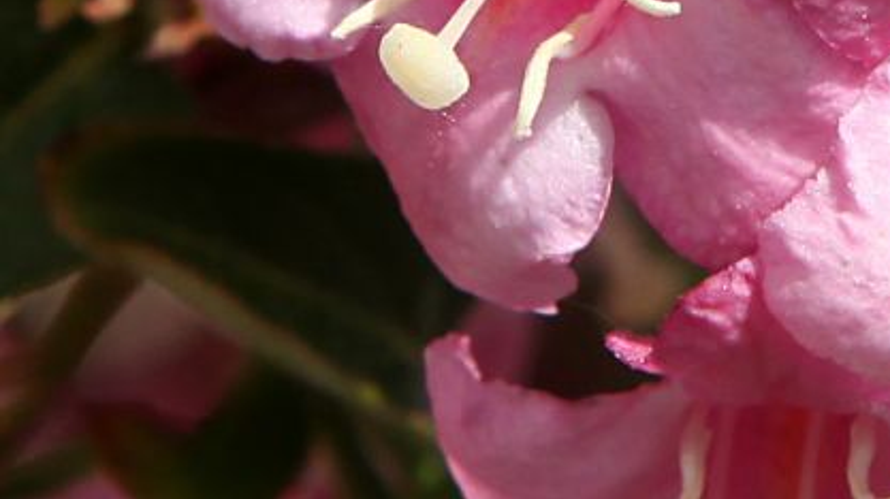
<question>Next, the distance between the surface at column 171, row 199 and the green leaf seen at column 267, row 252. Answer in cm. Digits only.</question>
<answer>0.6</answer>
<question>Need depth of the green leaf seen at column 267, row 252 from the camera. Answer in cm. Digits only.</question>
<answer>19.2</answer>
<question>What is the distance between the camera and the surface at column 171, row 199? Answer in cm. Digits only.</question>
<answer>18.8</answer>
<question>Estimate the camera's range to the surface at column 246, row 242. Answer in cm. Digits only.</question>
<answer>19.1</answer>
